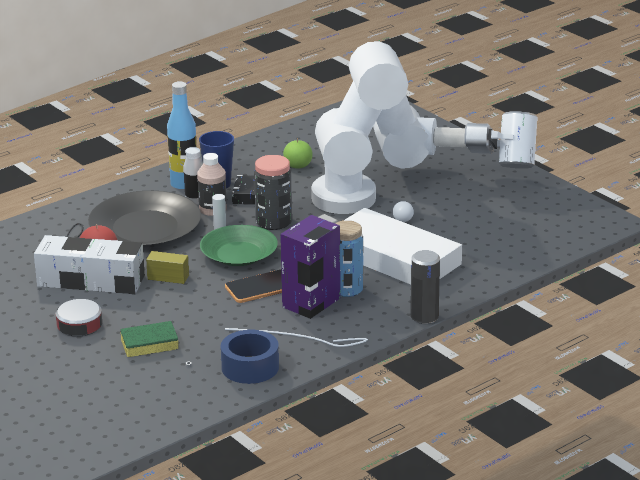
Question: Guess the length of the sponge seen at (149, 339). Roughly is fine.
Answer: Approximately 0.1 meters

